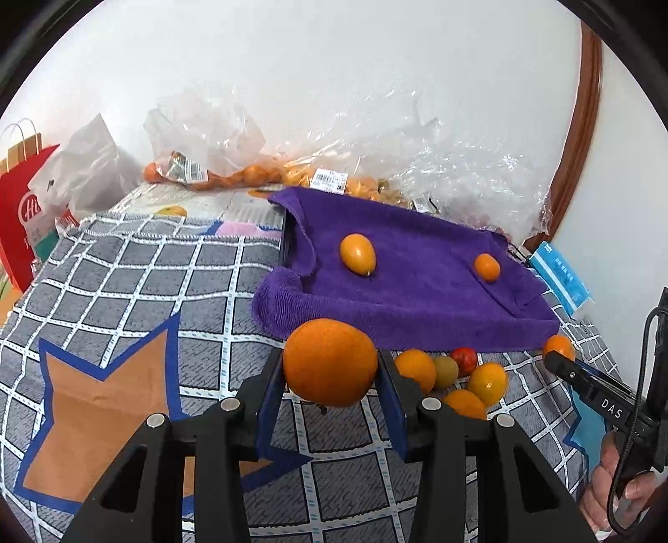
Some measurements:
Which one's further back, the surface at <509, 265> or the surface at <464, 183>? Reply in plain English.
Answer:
My answer is the surface at <464, 183>.
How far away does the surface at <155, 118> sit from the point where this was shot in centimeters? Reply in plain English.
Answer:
Its depth is about 17.3cm.
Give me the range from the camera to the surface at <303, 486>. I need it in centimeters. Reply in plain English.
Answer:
Its depth is about 9.8cm.
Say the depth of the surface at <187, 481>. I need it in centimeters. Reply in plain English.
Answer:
It's roughly 8.3cm from the lens.
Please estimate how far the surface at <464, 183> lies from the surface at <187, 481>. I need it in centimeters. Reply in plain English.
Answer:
Roughly 48.9cm in a straight line.
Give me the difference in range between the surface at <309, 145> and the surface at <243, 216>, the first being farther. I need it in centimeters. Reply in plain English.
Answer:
Close to 9.0cm.
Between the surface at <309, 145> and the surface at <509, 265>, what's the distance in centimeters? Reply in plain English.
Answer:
Estimated: 36.9cm.
